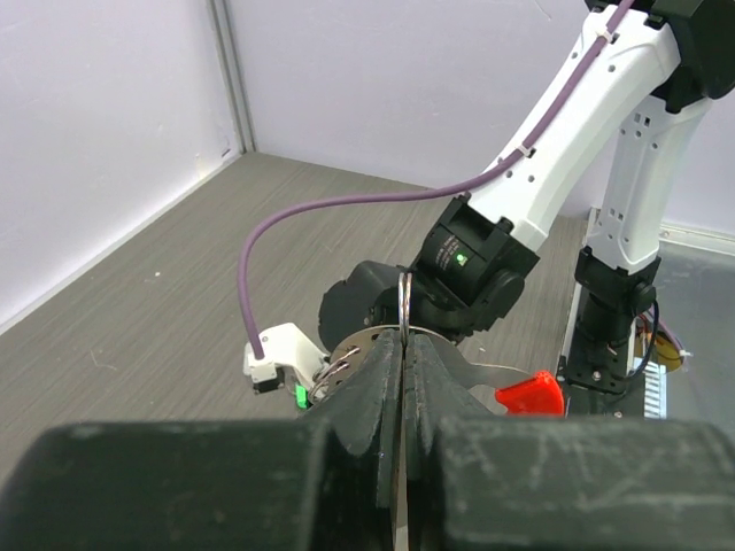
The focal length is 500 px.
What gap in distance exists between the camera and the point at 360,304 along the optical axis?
1.123 feet

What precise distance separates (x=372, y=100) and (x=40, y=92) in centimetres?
50.4

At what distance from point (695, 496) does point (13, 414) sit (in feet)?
2.398

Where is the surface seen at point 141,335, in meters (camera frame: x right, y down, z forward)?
(-0.301, 0.081, 0.688)

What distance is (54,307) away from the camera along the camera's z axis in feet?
2.426

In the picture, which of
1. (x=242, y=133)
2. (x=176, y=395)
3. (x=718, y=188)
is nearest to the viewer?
(x=176, y=395)

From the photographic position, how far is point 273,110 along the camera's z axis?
3.374 feet

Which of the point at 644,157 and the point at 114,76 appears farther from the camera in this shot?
the point at 114,76

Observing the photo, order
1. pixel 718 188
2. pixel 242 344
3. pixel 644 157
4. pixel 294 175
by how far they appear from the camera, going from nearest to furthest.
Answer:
pixel 644 157 → pixel 242 344 → pixel 718 188 → pixel 294 175

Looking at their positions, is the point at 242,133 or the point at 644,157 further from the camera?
the point at 242,133

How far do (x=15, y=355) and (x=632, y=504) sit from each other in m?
0.800

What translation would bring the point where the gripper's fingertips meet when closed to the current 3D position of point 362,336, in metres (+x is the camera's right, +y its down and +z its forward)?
(-0.013, 0.022, 0.183)

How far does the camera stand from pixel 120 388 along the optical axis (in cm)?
62.2

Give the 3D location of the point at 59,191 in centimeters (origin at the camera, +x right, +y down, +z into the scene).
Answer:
(-45.2, -12.4, 76.5)

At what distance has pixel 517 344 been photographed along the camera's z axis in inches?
25.22

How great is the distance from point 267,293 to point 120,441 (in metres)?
0.716

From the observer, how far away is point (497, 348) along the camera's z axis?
2.093 ft

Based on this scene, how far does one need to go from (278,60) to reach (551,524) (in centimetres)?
103.2

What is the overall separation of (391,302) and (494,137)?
2.018ft

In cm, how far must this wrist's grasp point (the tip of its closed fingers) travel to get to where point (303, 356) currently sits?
26.7

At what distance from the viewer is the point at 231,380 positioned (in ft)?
2.039

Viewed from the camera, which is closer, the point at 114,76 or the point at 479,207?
the point at 479,207

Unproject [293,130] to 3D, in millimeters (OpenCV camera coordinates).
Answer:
(-150, -299, 1036)

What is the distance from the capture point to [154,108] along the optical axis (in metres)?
0.879

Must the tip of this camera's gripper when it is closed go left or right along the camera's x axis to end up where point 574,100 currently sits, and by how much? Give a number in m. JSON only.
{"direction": "right", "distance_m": 0.139}

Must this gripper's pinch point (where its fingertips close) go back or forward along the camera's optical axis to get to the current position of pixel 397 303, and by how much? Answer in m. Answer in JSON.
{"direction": "forward", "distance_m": 0.180}

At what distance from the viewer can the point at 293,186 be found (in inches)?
38.19
